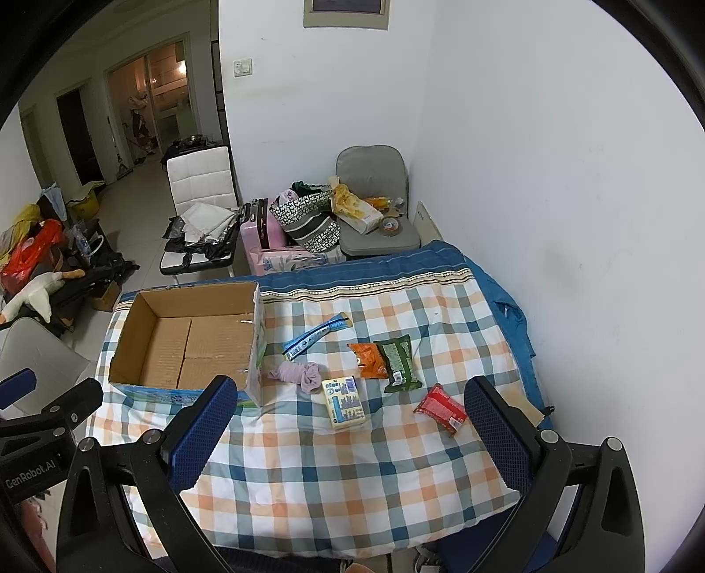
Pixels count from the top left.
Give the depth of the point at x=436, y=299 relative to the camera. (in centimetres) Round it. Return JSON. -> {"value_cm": 65}
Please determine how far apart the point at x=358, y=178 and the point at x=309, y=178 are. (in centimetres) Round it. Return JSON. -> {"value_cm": 27}
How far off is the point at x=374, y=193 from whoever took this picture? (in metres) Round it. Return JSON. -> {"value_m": 1.40}
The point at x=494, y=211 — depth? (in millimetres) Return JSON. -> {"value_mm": 717}
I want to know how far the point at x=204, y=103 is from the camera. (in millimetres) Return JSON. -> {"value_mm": 2680}
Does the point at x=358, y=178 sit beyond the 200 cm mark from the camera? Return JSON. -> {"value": false}
